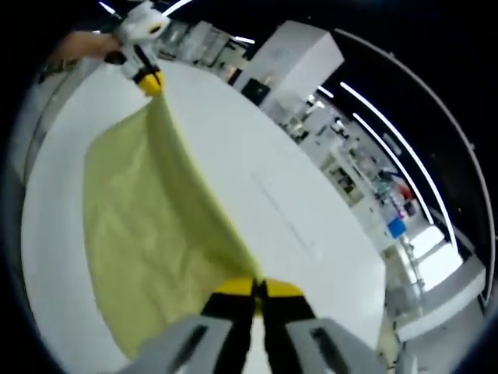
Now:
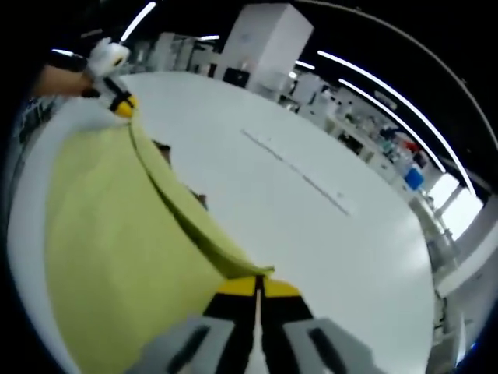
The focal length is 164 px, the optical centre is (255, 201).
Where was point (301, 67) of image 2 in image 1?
[321, 93]
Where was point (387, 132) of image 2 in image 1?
[385, 174]
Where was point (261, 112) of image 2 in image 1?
[270, 146]
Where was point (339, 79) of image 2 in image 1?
[353, 114]
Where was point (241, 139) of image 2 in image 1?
[249, 181]
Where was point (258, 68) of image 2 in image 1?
[280, 87]
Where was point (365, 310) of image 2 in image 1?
hidden
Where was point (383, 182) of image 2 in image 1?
[361, 231]
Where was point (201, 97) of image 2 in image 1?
[221, 117]
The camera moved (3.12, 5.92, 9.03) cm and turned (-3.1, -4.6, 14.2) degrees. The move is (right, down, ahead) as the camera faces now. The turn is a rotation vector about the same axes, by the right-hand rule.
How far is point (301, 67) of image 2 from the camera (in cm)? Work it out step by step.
In image 1: (321, 93)
Lens distortion: too large to triangulate
Depth ≈ 457.7 cm
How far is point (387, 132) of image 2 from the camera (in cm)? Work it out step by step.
In image 1: (385, 174)
Lens distortion: too large to triangulate
Depth ≈ 397.8 cm
